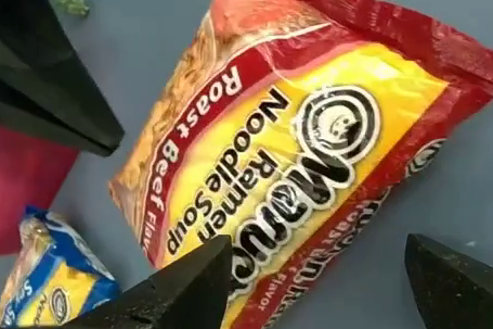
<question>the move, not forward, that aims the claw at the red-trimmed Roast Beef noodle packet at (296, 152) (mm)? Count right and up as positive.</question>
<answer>-10, 29</answer>
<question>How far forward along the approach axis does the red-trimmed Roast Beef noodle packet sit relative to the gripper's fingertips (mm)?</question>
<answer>10</answer>
